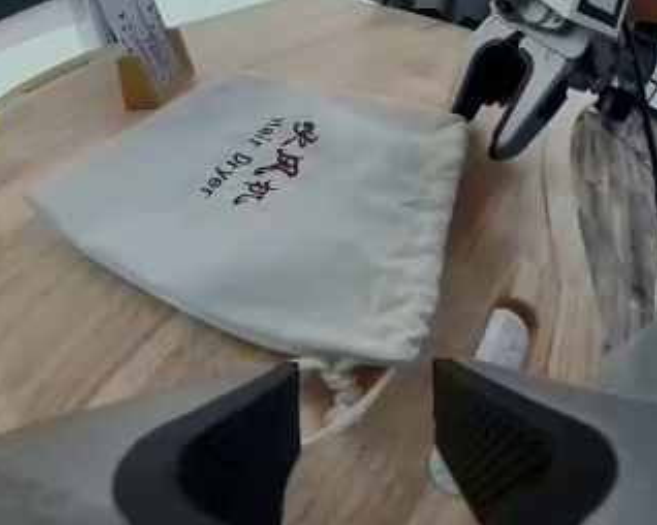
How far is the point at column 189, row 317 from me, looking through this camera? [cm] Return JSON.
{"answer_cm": 17.1}
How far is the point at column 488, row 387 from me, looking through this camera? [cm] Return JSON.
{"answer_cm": 7.5}
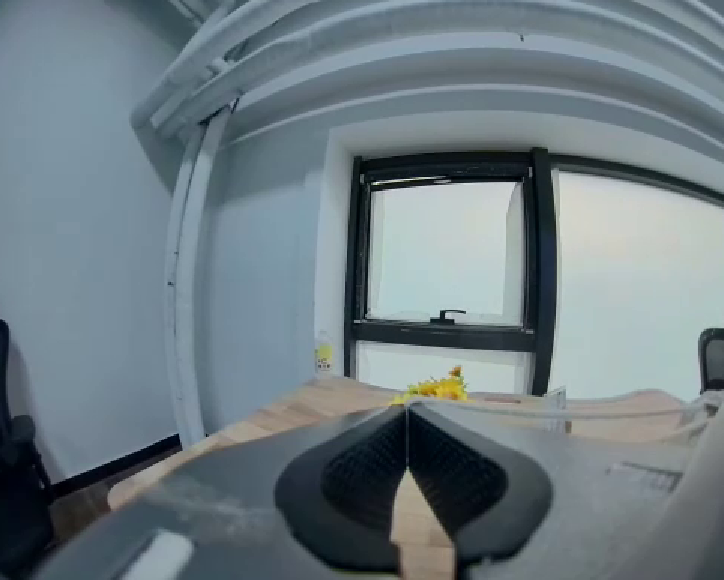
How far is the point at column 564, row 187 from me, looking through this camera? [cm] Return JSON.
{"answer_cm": 77.5}
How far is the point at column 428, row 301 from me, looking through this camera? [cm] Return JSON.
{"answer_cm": 107.0}
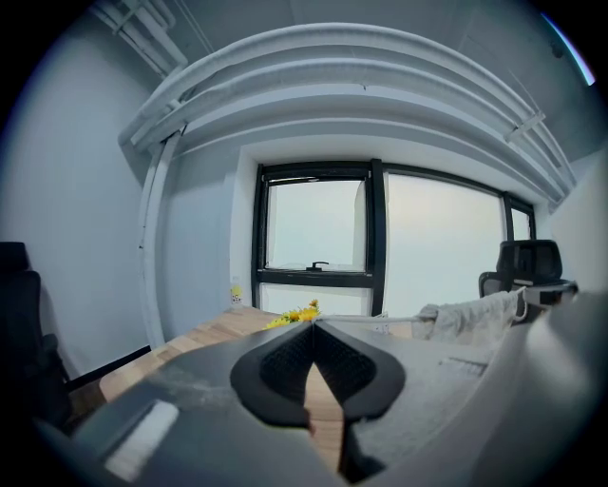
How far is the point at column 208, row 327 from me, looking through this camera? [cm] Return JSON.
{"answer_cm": 52.2}
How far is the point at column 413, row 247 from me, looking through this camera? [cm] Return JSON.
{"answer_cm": 95.2}
